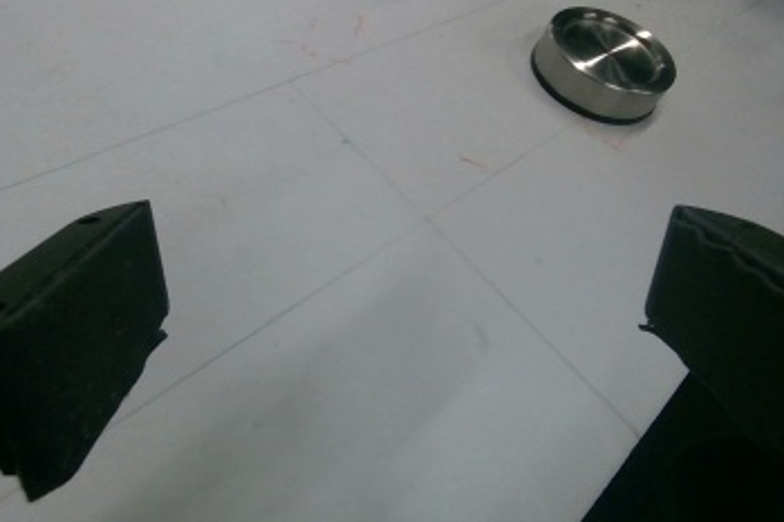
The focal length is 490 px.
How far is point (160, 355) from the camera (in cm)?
14.7
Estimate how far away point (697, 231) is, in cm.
7.3
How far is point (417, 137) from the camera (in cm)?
21.9
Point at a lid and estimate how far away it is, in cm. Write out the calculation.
Position in the image: (605, 63)
Endpoints: (547, 29), (657, 102)
Apparent size = sqrt((657 - 547)^2 + (102 - 29)^2) = 132 px
Real size ≈ 6.8 cm
Depth = focal length * real size / apparent size = 490 * 6.8 / 132 = 25.2 cm
